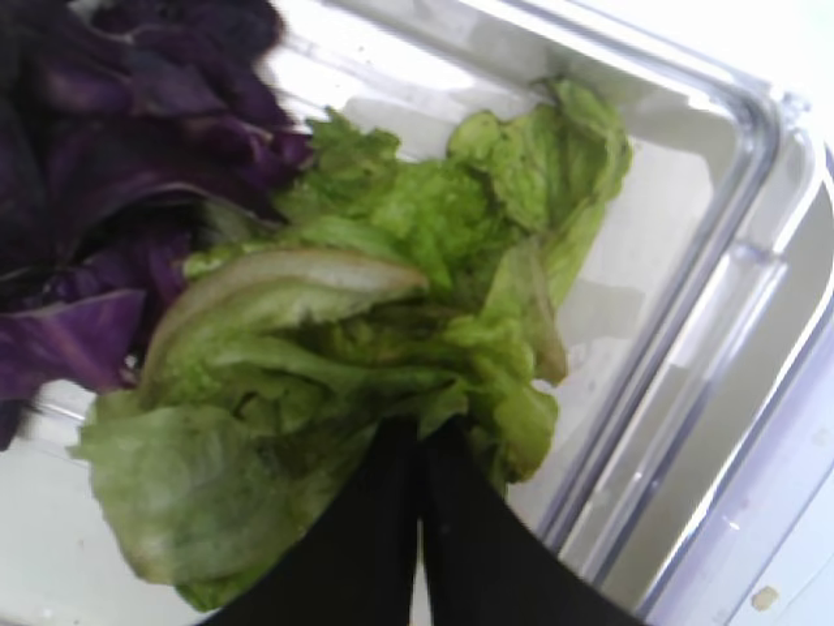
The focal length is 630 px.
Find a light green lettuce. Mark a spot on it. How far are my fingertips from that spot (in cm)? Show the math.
Where the fingertips would meet: at (419, 469), depth: about 11.9 cm
Light green lettuce: at (392, 327), depth: about 11.0 cm
Forward = object depth - fingertip depth = 11.0 - 11.9 = -0.9 cm
Right of the fingertips: about -0.5 cm
Down from the fingertips: about -2.7 cm
Total distance = sqrt(forward^2 + right^2 + down^2) = sqrt((-0.9)^2 + (-0.5)^2 + (-2.7)^2) = 2.9 cm
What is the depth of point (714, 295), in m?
0.135
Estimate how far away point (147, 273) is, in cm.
12.3
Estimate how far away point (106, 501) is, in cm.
12.2
